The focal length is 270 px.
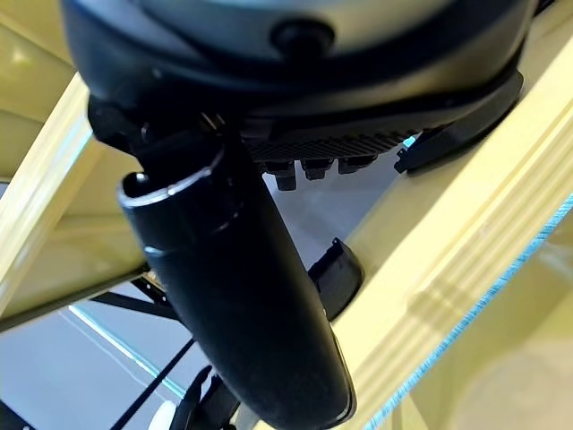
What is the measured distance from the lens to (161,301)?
757 millimetres

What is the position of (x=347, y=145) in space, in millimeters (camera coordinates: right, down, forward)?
(16, -21, 72)

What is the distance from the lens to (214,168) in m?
0.049

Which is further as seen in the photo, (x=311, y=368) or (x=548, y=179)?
(x=548, y=179)

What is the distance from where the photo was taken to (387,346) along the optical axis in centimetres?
24.2

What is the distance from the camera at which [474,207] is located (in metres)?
0.249

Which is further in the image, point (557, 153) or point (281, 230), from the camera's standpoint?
point (557, 153)

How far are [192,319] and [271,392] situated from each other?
2.9 cm

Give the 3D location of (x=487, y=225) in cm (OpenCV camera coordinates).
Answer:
(16.8, 0.1, 22.9)

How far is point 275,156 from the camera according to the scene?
0.242 ft

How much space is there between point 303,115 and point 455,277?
0.235 meters

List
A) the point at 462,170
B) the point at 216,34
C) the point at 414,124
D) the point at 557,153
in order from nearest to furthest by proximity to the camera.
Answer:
the point at 216,34 < the point at 414,124 < the point at 557,153 < the point at 462,170

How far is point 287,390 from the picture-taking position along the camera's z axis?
0.226 ft

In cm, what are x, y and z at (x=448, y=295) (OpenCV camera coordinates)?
(13.8, 6.1, 23.3)

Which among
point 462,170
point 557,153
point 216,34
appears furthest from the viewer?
point 462,170

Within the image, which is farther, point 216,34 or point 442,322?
point 442,322

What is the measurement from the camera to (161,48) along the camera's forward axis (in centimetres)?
4.3

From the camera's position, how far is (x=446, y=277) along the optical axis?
0.767ft

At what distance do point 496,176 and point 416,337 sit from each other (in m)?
0.164

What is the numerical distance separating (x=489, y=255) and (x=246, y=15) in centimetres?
26.3

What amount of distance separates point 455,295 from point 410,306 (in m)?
0.038

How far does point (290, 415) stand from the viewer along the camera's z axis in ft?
0.240
